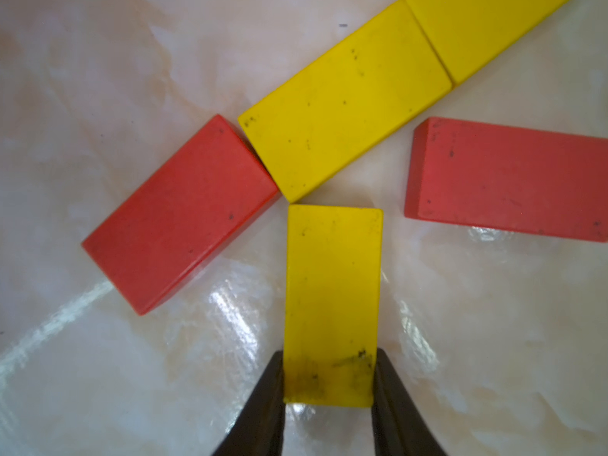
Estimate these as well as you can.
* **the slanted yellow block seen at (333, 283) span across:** 3.0 cm
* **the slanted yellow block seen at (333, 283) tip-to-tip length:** 6.0 cm
